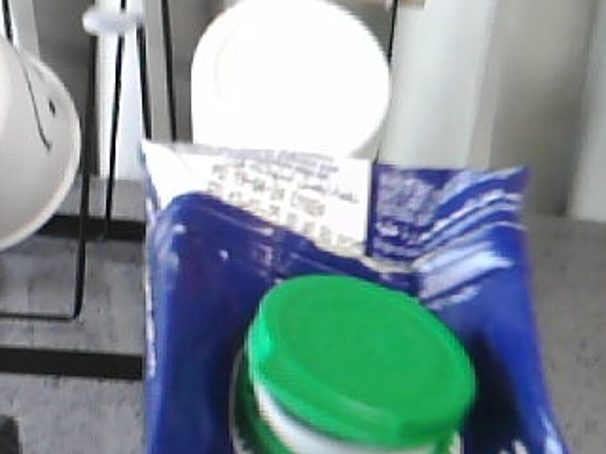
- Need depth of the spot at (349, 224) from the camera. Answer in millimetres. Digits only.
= 135
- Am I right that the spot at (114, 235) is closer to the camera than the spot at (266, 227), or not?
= no
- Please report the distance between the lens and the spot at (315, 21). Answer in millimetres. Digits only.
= 353
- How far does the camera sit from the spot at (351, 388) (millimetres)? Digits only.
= 102
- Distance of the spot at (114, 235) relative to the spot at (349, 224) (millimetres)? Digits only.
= 406
